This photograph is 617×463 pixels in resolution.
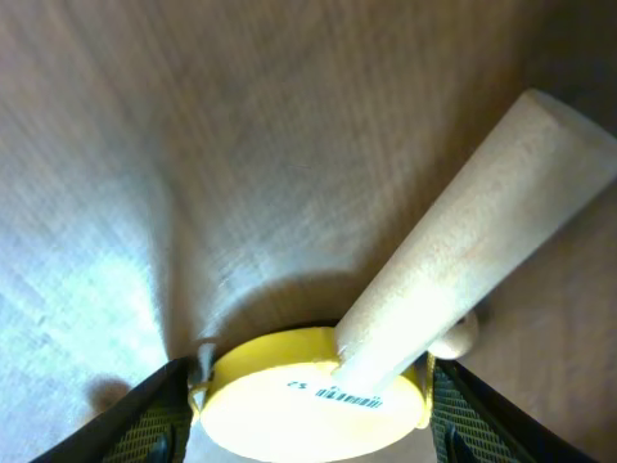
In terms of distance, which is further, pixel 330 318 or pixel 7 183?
pixel 330 318

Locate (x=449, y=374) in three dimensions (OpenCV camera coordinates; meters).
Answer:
(0.028, 0.029, 0.082)

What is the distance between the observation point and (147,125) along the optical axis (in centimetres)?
6.1

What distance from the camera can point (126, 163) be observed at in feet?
0.211

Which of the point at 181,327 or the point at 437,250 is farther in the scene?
the point at 181,327

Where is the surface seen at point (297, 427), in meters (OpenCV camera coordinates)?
(-0.002, 0.045, 0.094)

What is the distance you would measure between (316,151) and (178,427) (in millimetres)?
66

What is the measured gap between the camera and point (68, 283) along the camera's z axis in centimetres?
7.8

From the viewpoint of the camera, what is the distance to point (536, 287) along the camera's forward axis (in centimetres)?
8.5

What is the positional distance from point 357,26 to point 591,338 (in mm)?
90

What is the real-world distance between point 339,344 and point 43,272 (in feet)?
0.185

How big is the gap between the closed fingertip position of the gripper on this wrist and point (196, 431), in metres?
0.037

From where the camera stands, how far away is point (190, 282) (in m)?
0.079

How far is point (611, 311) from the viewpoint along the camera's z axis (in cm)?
9.1

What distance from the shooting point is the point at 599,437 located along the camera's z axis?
0.126 meters

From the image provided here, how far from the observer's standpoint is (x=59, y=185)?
0.216ft

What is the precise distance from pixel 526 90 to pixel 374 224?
31 mm

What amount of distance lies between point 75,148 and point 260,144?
2.8 cm

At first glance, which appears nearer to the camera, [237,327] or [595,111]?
[595,111]

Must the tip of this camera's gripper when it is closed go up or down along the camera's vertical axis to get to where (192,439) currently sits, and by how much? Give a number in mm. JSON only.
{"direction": "down", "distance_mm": 21}

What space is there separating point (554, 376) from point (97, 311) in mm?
109

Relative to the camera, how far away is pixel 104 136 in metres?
0.062

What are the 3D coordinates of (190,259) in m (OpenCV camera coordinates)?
(-0.021, 0.005, 0.076)

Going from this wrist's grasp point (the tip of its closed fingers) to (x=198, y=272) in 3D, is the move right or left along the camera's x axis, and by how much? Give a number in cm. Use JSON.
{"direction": "left", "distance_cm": 2.0}

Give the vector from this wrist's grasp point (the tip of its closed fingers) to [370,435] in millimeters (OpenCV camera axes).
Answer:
(15, 14, 2)
